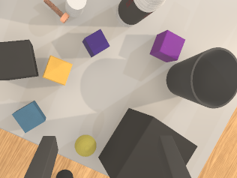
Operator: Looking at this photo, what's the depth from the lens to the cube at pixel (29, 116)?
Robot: 27.9 cm
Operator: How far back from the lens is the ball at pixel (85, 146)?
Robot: 30.2 cm
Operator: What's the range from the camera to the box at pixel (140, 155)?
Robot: 26.4 cm
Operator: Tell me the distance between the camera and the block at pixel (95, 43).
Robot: 30.9 cm
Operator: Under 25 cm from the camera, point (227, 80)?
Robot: Nope
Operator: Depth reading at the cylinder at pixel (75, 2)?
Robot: 29.2 cm
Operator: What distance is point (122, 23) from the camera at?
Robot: 34.1 cm
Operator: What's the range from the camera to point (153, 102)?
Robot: 37.4 cm
